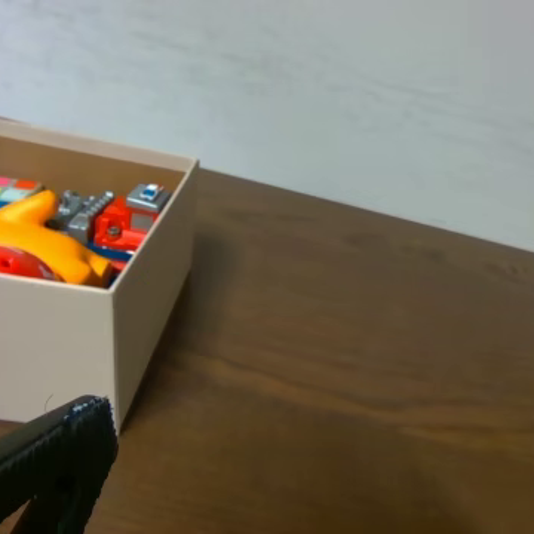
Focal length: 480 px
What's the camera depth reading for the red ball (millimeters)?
Close to 255 mm.
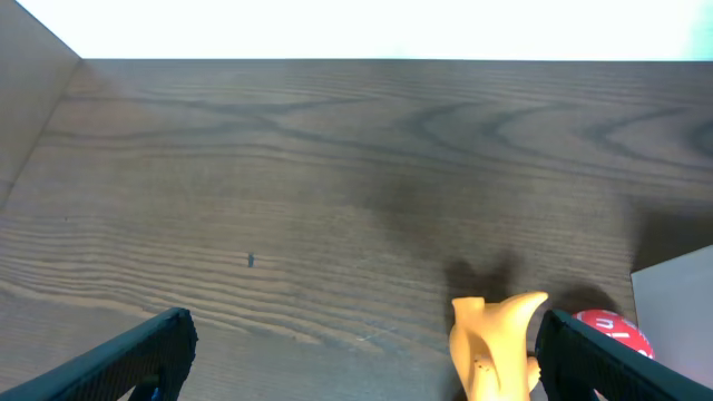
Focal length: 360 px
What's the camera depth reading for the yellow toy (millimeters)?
Close to 257 mm.
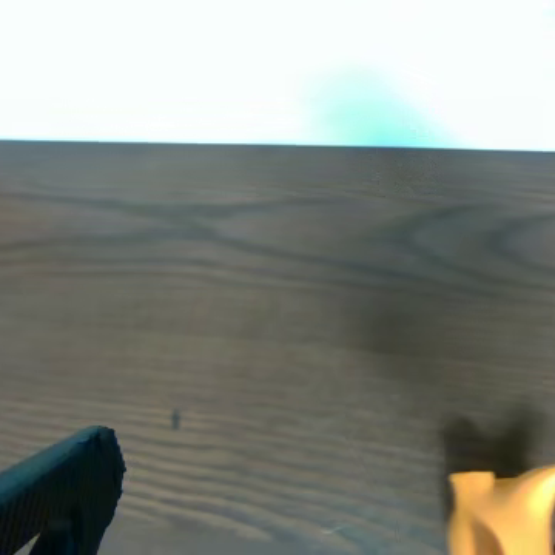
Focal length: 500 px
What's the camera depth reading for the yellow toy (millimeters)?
Close to 285 mm.
